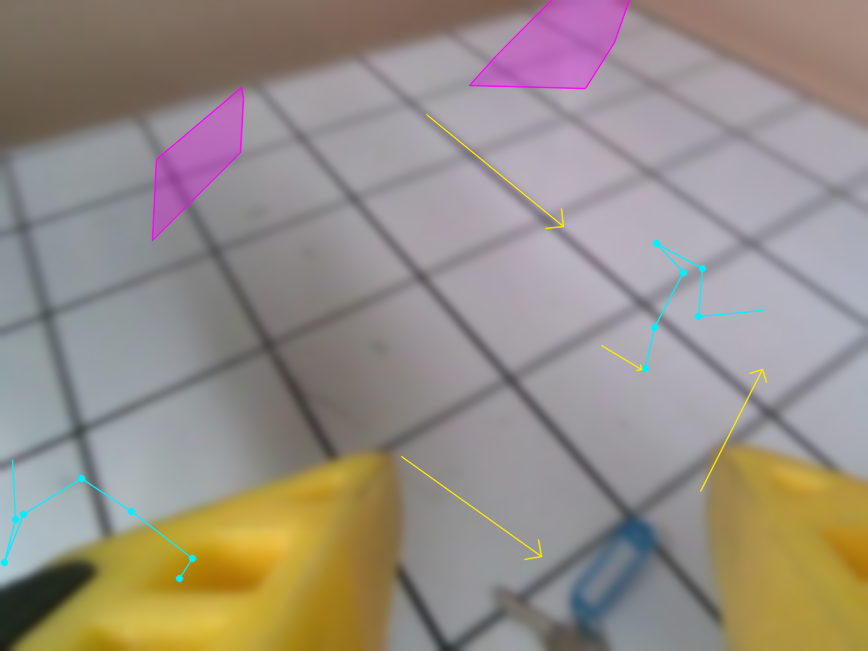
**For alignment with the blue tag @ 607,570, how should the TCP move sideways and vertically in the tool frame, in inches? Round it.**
Go 1 inch right and 8 inches down.

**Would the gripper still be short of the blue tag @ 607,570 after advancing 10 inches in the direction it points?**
no

